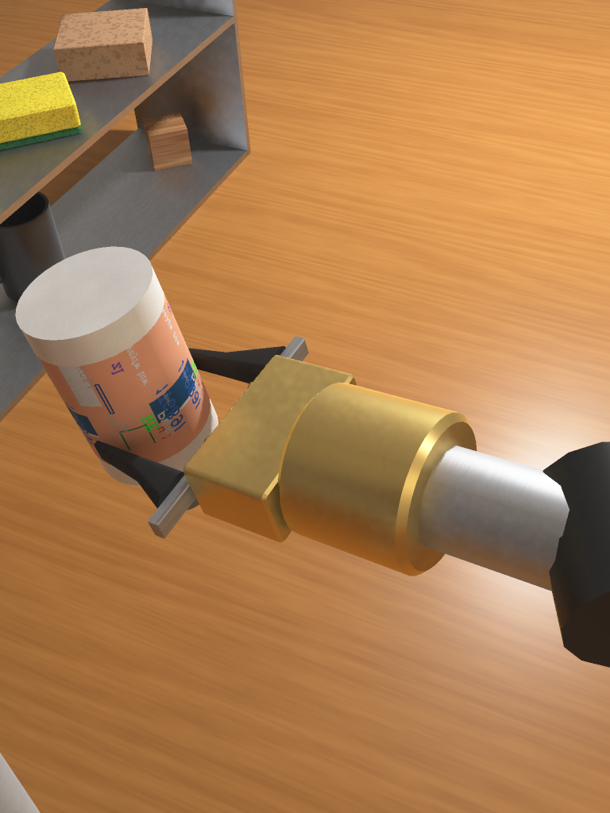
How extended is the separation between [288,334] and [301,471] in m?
0.52

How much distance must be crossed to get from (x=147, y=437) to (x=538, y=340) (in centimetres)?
52.2

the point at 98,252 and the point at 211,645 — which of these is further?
the point at 211,645

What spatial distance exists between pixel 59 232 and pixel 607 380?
1.928 feet

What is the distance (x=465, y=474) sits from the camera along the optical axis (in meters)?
0.34

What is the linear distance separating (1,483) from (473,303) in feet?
1.52

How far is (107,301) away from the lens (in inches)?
15.11

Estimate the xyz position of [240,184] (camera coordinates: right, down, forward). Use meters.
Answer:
(-0.075, -0.255, 1.054)

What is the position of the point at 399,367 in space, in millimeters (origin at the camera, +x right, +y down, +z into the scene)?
(86, -35, 827)

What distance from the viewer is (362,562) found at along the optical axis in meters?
0.68

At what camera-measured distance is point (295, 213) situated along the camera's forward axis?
100.7 cm

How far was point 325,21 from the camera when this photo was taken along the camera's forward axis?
4.446 feet

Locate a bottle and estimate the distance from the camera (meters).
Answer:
(118, 356), 0.383 meters

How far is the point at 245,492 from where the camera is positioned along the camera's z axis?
0.36 m

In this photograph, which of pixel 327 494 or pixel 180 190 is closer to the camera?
pixel 327 494

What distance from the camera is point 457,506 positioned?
0.33 meters

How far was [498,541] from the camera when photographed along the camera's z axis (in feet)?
1.07

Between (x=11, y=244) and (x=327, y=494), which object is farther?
(x=11, y=244)
